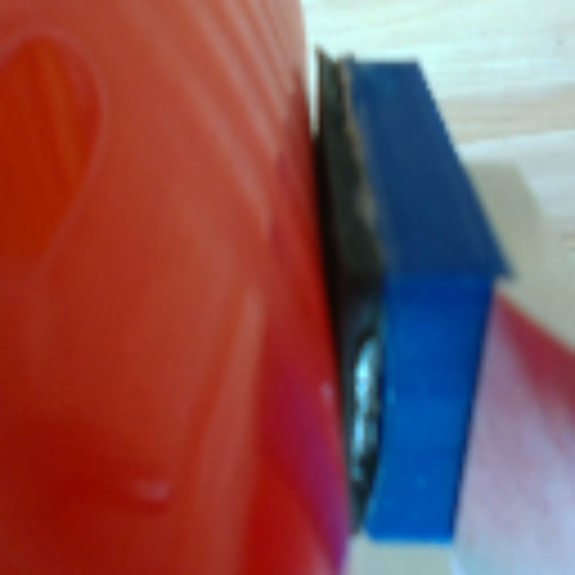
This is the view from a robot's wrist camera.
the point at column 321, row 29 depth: 408mm
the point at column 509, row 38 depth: 411mm
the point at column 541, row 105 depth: 440mm
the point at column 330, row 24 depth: 407mm
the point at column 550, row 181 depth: 475mm
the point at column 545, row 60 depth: 421mm
